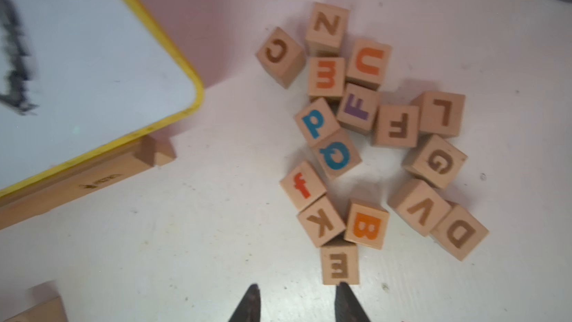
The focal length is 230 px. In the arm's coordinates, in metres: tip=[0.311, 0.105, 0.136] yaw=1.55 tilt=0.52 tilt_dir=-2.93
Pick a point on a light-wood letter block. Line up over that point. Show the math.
Light-wood letter block: pixel (319, 218)
Where the gripper would land: (317, 234)
Offset right in the picture ≈ 0.001 m
Offset up in the picture ≈ 0.013 m
Picture right, in the arm's axes = (cos(yaw), sin(yaw)) = (cos(1.55), sin(1.55)) = (0.021, 1.000)
Picture up, in the arm's axes = (-sin(yaw), cos(yaw)) = (-1.000, 0.021)
Move = offset right × picture right + offset up × picture up = 0.001 × (0.021, 1.000) + 0.013 × (-1.000, 0.021) = (-0.013, 0.001) m
Goal = tip + move = (0.311, 0.105) + (-0.013, 0.001) = (0.298, 0.106) m
Length of the move = √((-0.013)² + 0.001²) = 0.013 m
Lined up already (within 0.02 m)? 0.013 < 0.02, so yes
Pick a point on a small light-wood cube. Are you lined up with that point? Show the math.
Small light-wood cube: pixel (280, 54)
Where the gripper would land: (317, 234)
Offset right in the picture ≈ -0.034 m
Offset up in the picture ≈ 0.141 m
Picture right, in the arm's axes = (cos(yaw), sin(yaw)) = (cos(1.55), sin(1.55)) = (0.021, 1.000)
Picture up, in the arm's axes = (-sin(yaw), cos(yaw)) = (-1.000, 0.021)
Move = offset right × picture right + offset up × picture up = -0.034 × (0.021, 1.000) + 0.141 × (-1.000, 0.021) = (-0.142, -0.031) m
Goal = tip + move = (0.311, 0.105) + (-0.142, -0.031) = (0.169, 0.074) m
Length of the move = √((-0.142)² + (-0.031)²) = 0.145 m
Lined up (within 0.02 m)? 0.145 ≥ 0.02, so no
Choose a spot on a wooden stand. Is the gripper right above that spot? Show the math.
Wooden stand: pixel (126, 161)
Where the gripper would land: (317, 234)
Offset right in the picture ≈ -0.149 m
Offset up in the picture ≈ 0.055 m
Picture right, in the arm's axes = (cos(yaw), sin(yaw)) = (cos(1.55), sin(1.55)) = (0.021, 1.000)
Picture up, in the arm's axes = (-sin(yaw), cos(yaw)) = (-1.000, 0.021)
Move = offset right × picture right + offset up × picture up = -0.149 × (0.021, 1.000) + 0.055 × (-1.000, 0.021) = (-0.058, -0.148) m
Goal = tip + move = (0.311, 0.105) + (-0.058, -0.148) = (0.253, -0.043) m
Length of the move = √((-0.058)² + (-0.148)²) = 0.159 m
Lined up (within 0.02 m)? 0.159 ≥ 0.02, so no
